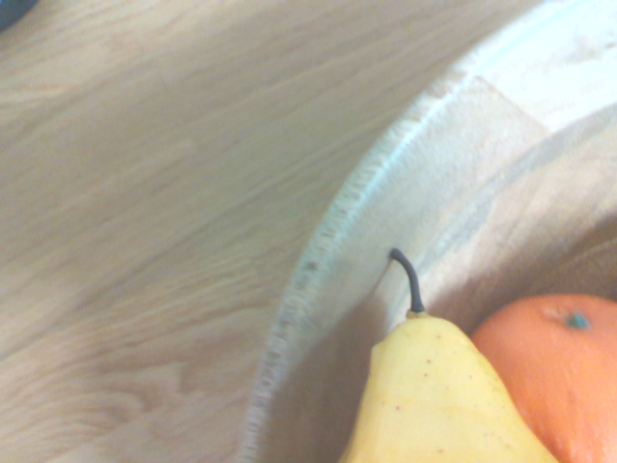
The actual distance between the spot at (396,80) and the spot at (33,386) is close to 9 inches.
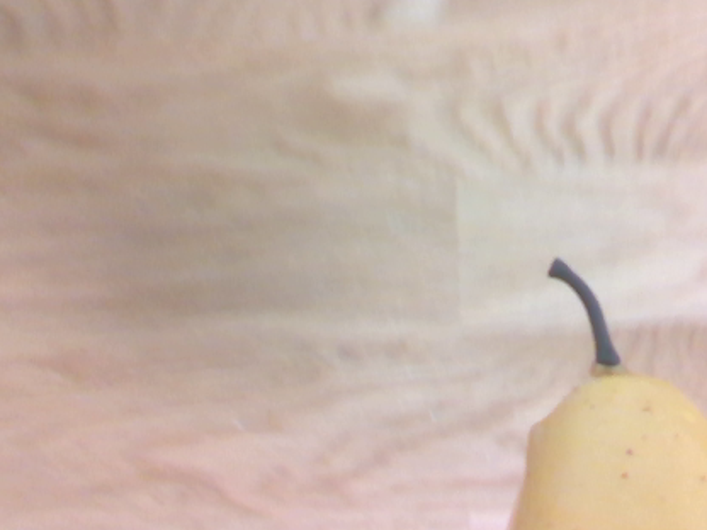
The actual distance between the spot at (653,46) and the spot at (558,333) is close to 4 inches.
